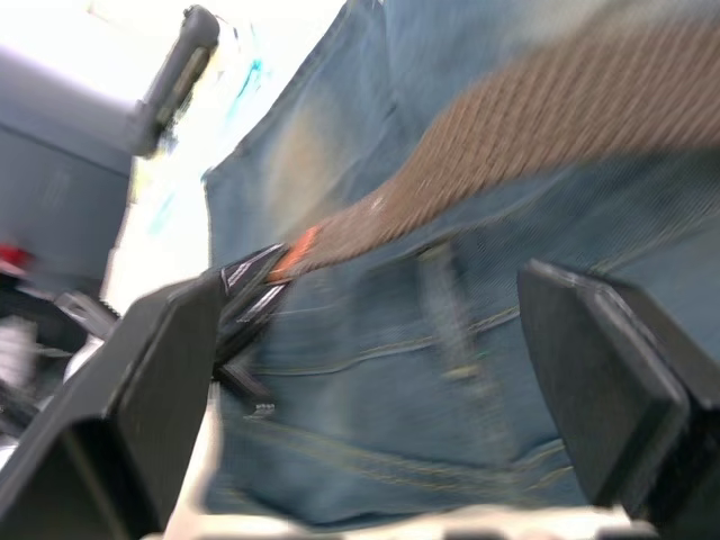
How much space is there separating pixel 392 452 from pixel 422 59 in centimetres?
24.4

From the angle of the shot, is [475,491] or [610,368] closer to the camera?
[610,368]

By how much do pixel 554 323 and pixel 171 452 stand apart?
71mm

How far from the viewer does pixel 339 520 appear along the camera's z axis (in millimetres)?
235

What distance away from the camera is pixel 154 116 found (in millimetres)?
602

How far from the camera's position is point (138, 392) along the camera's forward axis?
0.061m

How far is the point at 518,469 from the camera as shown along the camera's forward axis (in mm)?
167

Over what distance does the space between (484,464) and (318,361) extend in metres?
0.118

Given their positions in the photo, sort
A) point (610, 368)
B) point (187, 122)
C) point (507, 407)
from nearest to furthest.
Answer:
1. point (610, 368)
2. point (507, 407)
3. point (187, 122)

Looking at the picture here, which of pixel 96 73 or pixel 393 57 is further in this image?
pixel 96 73

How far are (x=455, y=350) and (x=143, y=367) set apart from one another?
0.158 metres

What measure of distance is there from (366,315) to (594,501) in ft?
0.587

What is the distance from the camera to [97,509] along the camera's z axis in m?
0.059

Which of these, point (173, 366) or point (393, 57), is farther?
point (393, 57)

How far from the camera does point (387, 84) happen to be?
31.6cm

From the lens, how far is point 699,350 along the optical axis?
0.200ft

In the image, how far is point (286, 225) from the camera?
374 millimetres

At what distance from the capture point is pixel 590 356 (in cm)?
7.1

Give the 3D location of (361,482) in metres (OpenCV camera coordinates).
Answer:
(0.001, 0.111, 0.225)

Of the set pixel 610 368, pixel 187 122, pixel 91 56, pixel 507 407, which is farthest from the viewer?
pixel 91 56

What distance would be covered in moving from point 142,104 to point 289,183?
0.346 meters

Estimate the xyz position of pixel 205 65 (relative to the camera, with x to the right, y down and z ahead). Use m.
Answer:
(-0.212, -0.276, 0.604)

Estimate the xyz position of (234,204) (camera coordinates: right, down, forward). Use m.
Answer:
(-0.128, -0.063, 0.452)
